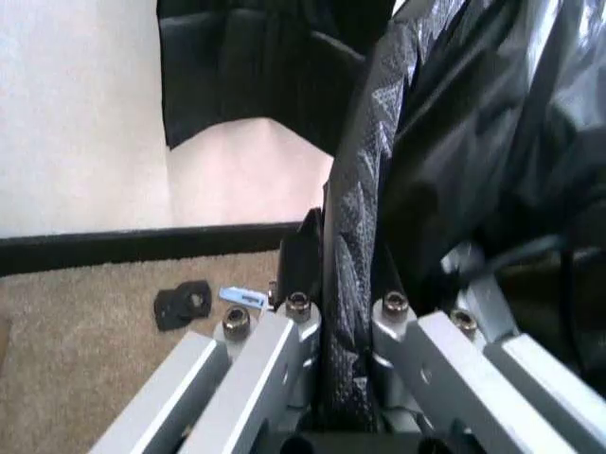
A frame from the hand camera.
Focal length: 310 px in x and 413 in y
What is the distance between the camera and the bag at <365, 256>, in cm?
9.1 centimetres
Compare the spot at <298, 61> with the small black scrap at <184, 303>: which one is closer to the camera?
the spot at <298, 61>
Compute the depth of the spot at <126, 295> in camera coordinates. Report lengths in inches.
19.0 inches
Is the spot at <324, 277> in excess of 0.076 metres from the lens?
yes
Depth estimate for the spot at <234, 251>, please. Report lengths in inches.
23.4 inches
